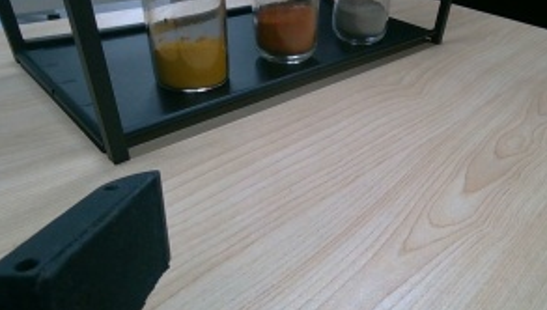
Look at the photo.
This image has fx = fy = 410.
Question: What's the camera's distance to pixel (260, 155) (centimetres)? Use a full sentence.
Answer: The distance from the camera to pixel (260, 155) is 31.4 cm.

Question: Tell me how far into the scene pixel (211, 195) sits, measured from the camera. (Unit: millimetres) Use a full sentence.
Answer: Relative to the camera, pixel (211, 195) sits at a depth of 275 mm.

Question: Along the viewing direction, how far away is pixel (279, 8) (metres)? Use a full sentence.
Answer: Measured from the camera, pixel (279, 8) is 0.396 m away.

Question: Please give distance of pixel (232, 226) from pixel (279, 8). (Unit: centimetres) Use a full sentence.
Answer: Measured point to point, pixel (232, 226) and pixel (279, 8) are 23.8 cm apart.

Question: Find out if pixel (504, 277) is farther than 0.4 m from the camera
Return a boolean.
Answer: false

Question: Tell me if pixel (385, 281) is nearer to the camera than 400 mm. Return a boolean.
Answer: true

